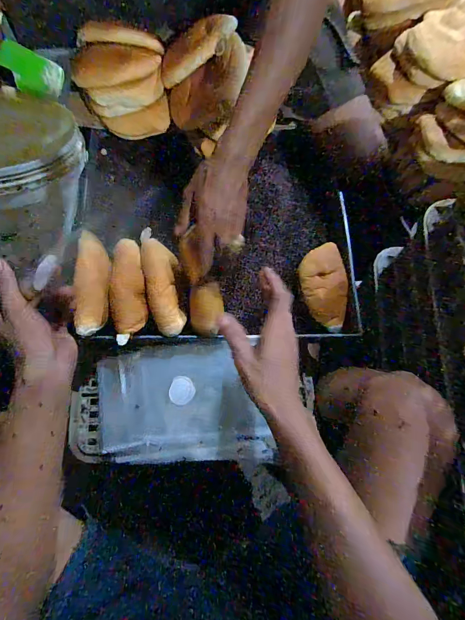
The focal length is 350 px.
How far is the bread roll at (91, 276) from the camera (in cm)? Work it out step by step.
Endpoints: (92, 232), (88, 336)
Physical size ≈ 16.2 cm
Apparent size = √((92 - 88)² + (336 - 232)²) = 104 px
Distance = focal length · physical size / apparent size = 350 · 16.2 / 104 = 54.5 cm
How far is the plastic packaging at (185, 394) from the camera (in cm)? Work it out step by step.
Endpoints: (98, 426), (268, 427)
Physical size ≈ 26.4 cm
Apparent size = √((268 - 98)² + (427 - 426)²) = 170 px
Distance = focal length · physical size / apparent size = 350 · 26.4 / 170 = 54.4 cm
